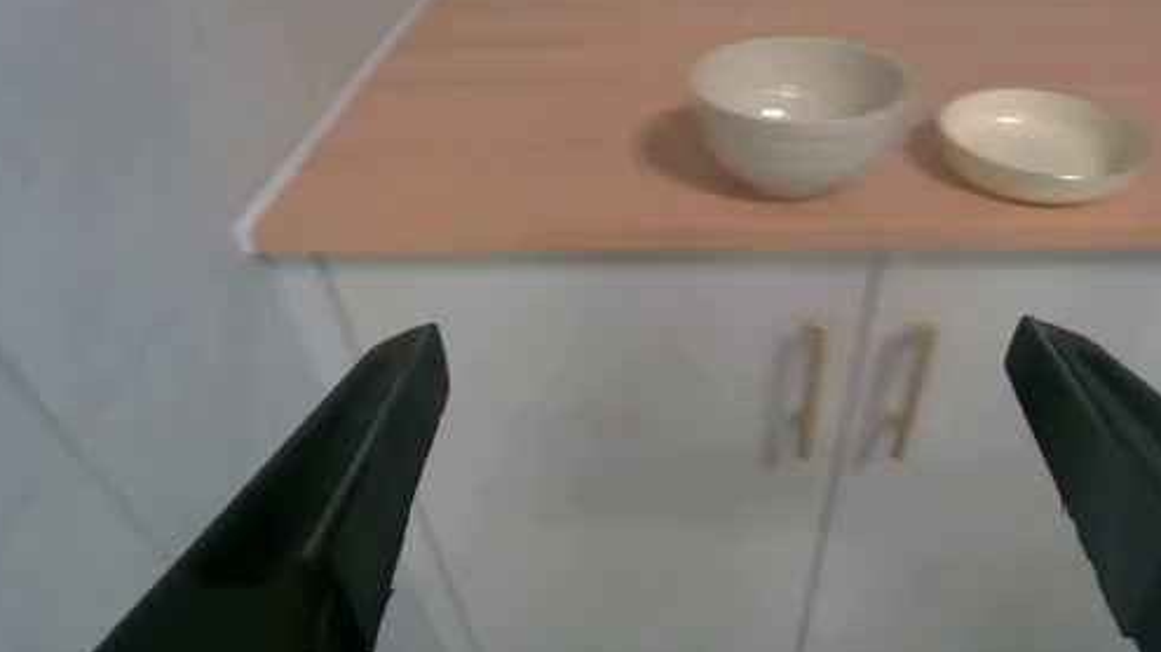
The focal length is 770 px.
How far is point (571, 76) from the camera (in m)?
0.686
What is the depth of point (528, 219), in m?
0.498
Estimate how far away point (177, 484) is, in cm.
44.7
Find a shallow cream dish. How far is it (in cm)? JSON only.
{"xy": [1042, 144], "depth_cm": 58.3}
